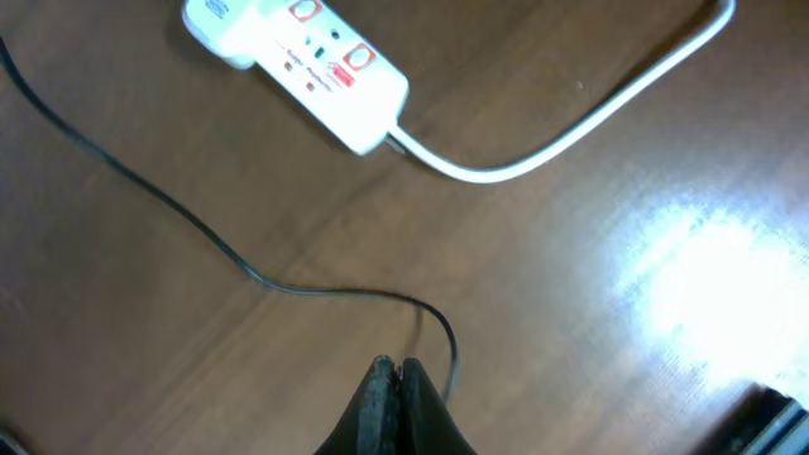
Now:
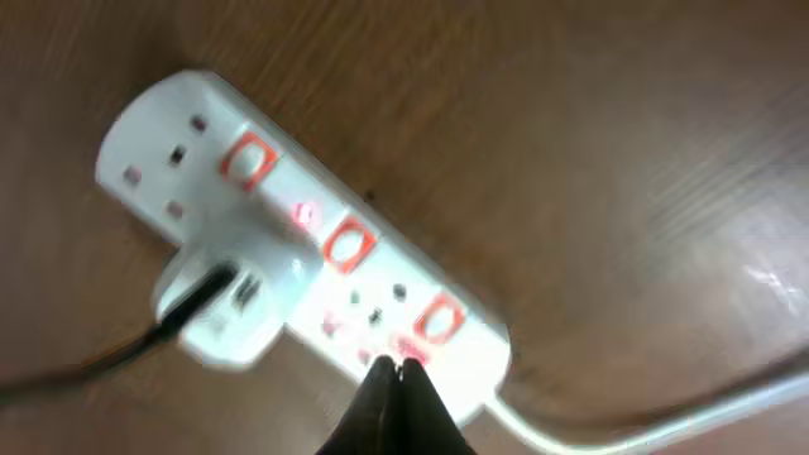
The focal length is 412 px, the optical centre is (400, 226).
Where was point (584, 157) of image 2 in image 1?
out of view
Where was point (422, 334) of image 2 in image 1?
[348, 62]
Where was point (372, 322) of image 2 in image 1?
[317, 55]
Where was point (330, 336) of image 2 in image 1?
[290, 69]
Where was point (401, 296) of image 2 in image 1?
[336, 36]
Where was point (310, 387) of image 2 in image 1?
[270, 154]
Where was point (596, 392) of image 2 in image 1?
[474, 138]
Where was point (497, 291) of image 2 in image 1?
[401, 63]
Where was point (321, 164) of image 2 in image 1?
out of view
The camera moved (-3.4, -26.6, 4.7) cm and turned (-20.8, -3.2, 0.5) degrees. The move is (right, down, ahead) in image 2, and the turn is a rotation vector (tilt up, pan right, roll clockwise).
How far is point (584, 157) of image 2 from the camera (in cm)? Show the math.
In image 1: out of view, so can't triangulate
Depth ≈ 17.9 cm
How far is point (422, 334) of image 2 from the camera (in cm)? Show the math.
In image 1: (348, 62)
Lens distortion: small
Corrected for the turn = (348, 62) rotated by (20.8, 3.2, -0.5) degrees = (359, -149)
Parallax in y = -149 - 334 = -483 px
Pixels from centre = -149 - 226 = -375 px
Depth = (focal length · move down - pixels from centre · move ahead) / parallax = (412 · (-26.6) - (-375) · 4.7) / (-483) = (-10959.2 - (-1762.5)) / (-483) = -9196.7 / (-483) = 19.0 cm
